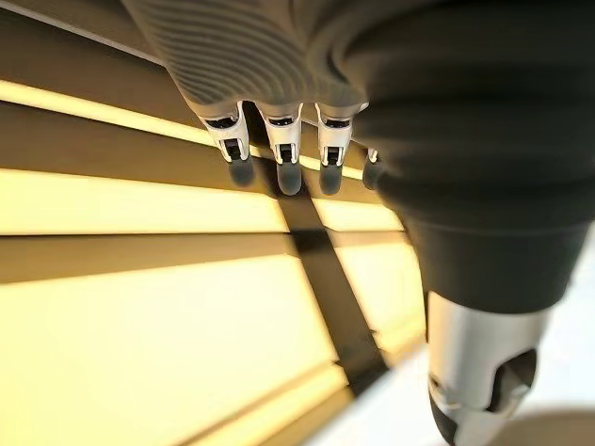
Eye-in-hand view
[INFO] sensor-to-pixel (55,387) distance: 20.8 centimetres.
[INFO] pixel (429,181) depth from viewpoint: 6.2 centimetres.
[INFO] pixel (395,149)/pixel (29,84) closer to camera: Pixel (395,149).
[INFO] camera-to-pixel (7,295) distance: 20.0 centimetres.
